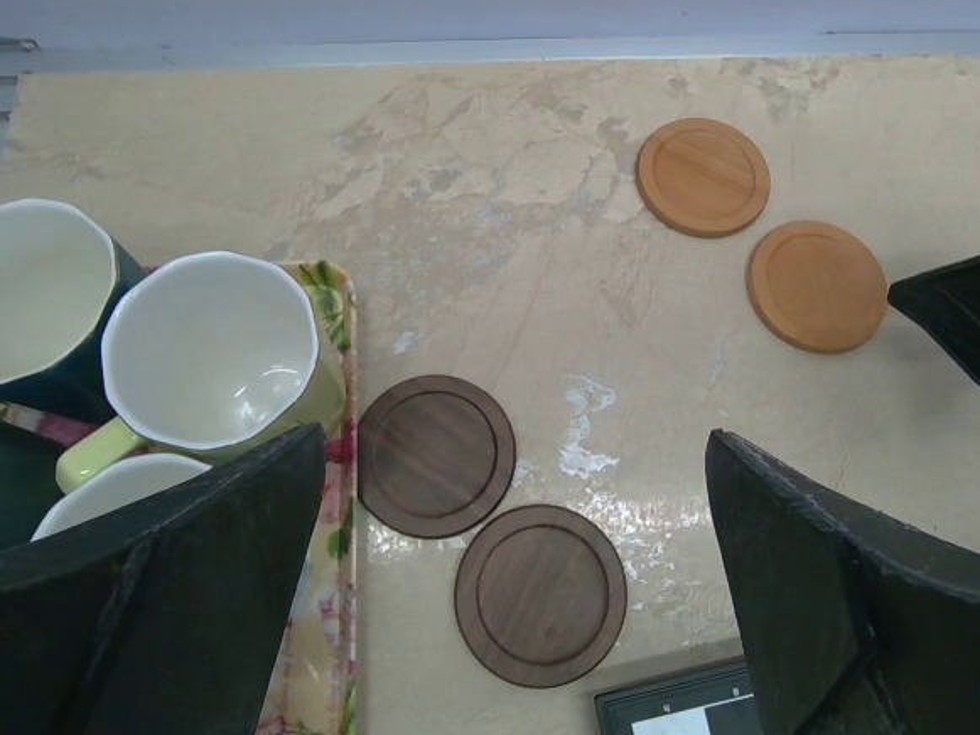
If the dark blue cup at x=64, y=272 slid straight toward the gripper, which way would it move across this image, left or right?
right

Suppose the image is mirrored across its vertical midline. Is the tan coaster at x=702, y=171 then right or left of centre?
left

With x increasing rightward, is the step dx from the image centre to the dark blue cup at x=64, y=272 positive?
no

